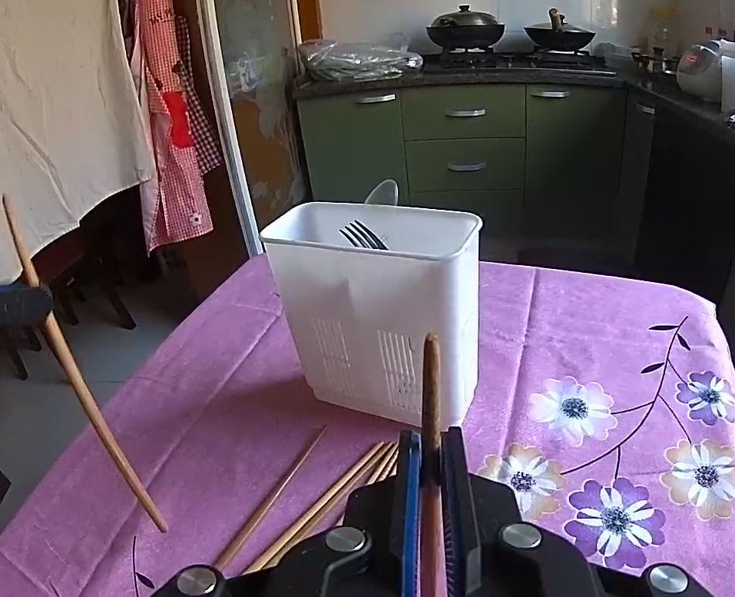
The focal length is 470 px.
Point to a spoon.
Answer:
[385,194]

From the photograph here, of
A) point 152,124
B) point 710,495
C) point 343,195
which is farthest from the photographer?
point 343,195

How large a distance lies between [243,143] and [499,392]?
1.252 metres

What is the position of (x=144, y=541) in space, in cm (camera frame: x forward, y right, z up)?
(29.9, -17.7, -17.9)

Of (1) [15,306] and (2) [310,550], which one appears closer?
(2) [310,550]

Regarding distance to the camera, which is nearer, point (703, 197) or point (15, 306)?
point (15, 306)

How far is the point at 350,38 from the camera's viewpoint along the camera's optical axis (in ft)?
6.677

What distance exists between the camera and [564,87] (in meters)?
1.558

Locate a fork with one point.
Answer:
(365,236)

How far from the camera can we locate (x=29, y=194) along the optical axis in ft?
2.932

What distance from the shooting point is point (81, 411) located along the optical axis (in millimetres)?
1533

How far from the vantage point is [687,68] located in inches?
45.17

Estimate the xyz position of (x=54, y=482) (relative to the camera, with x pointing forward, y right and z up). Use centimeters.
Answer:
(35.4, -30.5, -16.5)

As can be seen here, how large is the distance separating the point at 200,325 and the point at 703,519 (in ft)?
1.759

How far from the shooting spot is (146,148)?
1.204 m

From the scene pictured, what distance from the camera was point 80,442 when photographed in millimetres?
396

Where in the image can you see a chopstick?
(431, 396)

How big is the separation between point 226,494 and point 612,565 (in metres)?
0.281

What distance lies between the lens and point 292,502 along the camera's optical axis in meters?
0.319

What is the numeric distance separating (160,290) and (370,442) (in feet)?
6.871
